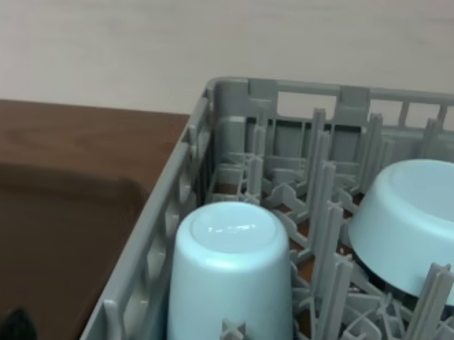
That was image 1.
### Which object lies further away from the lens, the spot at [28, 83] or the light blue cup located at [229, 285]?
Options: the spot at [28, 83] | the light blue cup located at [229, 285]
the spot at [28, 83]

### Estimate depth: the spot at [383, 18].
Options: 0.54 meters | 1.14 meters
0.54 meters

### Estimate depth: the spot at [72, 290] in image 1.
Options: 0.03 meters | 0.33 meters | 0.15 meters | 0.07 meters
0.33 meters

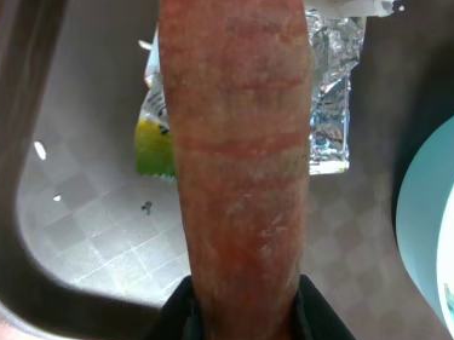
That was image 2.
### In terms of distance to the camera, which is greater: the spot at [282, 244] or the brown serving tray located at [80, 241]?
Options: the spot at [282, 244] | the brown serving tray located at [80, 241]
the brown serving tray located at [80, 241]

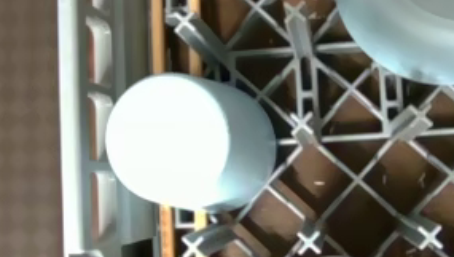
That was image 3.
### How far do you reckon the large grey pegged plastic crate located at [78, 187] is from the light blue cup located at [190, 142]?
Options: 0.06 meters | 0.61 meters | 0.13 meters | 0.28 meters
0.06 meters

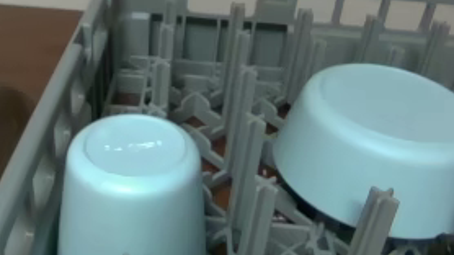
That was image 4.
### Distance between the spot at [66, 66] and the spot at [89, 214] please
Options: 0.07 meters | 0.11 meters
0.11 meters

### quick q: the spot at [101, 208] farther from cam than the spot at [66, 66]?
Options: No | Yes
No

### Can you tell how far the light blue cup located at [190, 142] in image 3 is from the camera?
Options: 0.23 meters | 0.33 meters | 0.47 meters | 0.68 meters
0.23 meters

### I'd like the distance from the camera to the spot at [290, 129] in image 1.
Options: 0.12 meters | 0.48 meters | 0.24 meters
0.48 meters

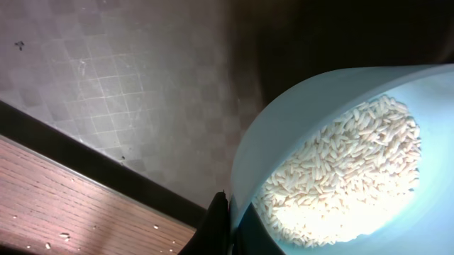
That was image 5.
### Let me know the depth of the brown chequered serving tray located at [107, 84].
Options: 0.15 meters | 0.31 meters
0.15 meters

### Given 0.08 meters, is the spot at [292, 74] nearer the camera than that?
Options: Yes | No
No

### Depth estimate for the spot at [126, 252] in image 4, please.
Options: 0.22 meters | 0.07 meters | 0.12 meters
0.22 meters

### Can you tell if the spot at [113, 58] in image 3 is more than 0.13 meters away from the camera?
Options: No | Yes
Yes

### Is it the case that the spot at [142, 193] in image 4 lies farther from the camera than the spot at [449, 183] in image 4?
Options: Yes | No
No

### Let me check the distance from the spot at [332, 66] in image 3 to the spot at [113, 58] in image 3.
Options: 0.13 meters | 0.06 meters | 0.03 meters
0.13 meters

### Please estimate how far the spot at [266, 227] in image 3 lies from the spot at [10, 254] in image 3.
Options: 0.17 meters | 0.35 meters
0.17 meters

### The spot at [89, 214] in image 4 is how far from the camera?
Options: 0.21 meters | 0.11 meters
0.21 meters

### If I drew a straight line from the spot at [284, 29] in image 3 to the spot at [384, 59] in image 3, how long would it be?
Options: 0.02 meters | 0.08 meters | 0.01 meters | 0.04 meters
0.08 meters

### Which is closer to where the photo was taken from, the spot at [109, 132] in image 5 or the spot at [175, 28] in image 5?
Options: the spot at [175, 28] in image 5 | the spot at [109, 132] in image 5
the spot at [175, 28] in image 5

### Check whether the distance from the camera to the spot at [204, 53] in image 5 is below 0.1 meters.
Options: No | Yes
No

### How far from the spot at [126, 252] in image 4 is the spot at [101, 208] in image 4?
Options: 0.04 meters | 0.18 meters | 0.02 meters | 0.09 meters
0.02 meters

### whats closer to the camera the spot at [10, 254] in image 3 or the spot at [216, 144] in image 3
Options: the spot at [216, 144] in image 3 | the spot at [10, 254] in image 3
the spot at [216, 144] in image 3

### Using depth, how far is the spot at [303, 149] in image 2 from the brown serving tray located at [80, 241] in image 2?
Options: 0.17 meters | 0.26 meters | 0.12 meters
0.12 meters

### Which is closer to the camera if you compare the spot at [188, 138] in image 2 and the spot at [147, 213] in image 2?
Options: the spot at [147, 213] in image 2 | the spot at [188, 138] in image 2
the spot at [188, 138] in image 2

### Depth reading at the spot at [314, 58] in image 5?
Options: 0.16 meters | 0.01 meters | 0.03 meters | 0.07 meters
0.16 meters

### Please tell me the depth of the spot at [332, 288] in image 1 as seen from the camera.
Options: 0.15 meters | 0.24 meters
0.24 meters

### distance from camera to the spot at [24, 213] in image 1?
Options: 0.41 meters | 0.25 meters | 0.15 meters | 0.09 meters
0.41 meters

